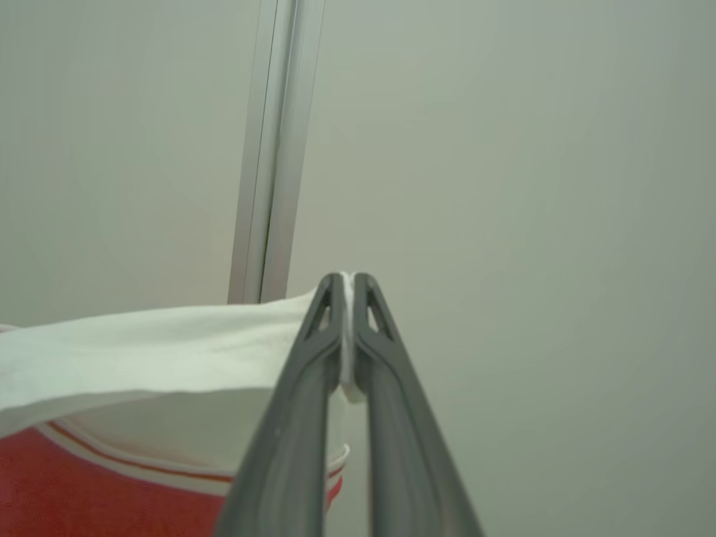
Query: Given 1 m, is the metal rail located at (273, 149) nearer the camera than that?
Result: Yes
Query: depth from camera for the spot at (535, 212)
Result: 0.411 m
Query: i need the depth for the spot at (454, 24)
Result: 0.385 m
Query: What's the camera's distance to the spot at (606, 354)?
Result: 0.432 m
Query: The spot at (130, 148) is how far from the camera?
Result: 0.424 m
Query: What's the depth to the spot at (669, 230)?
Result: 0.406 m
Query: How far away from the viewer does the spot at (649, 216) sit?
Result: 0.405 m
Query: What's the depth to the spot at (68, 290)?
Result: 0.452 m
